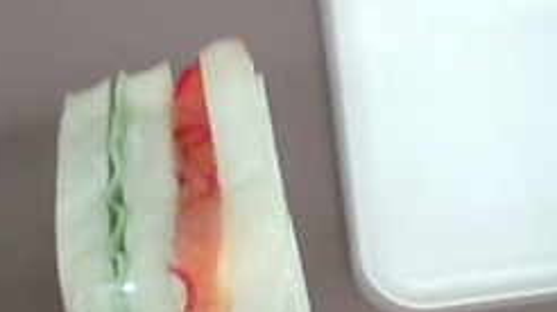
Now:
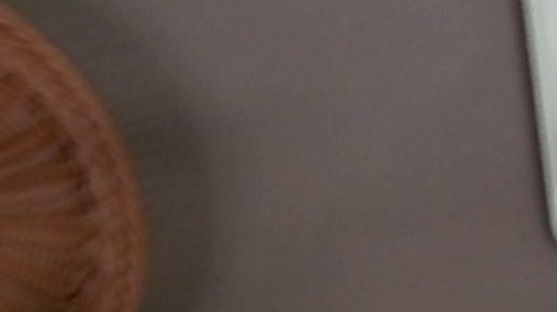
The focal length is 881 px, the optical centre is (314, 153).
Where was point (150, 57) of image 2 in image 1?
out of view
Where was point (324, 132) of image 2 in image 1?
hidden
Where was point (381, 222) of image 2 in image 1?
hidden
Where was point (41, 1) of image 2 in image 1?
out of view
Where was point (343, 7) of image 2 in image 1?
out of view
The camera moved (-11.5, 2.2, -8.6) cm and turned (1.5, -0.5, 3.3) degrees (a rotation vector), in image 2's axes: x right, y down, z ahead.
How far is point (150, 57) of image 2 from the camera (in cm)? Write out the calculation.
Match in image 1: out of view, so can't triangulate
Depth ≈ 50.7 cm
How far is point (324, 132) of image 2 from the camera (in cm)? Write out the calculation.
Match in image 1: hidden, so can't triangulate
Depth ≈ 52.0 cm
